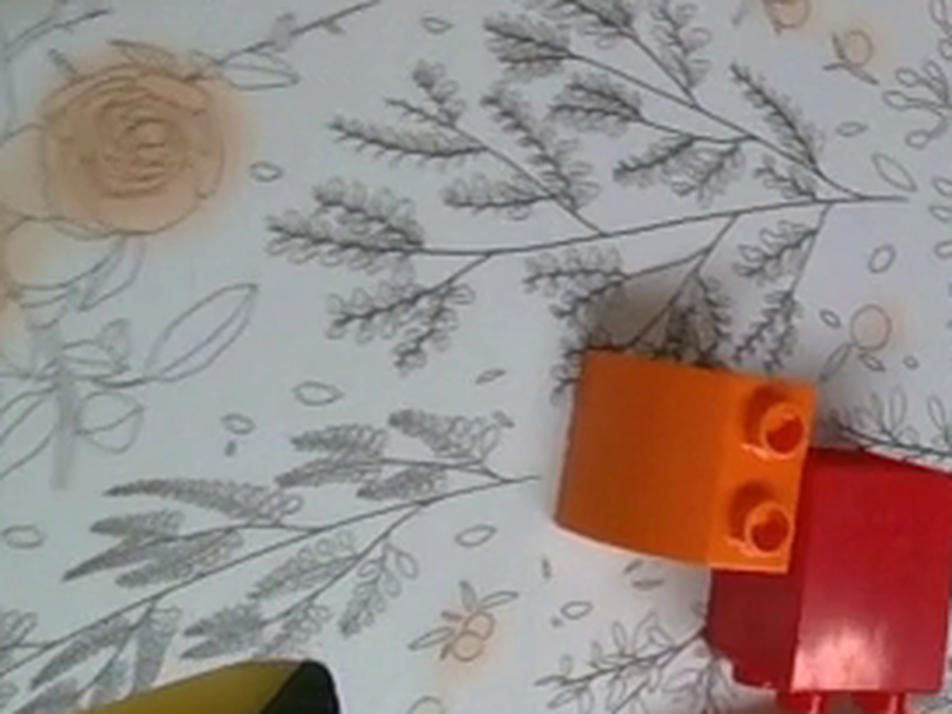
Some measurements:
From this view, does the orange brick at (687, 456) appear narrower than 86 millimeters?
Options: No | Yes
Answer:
Yes
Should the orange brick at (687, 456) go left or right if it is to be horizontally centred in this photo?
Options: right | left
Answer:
left
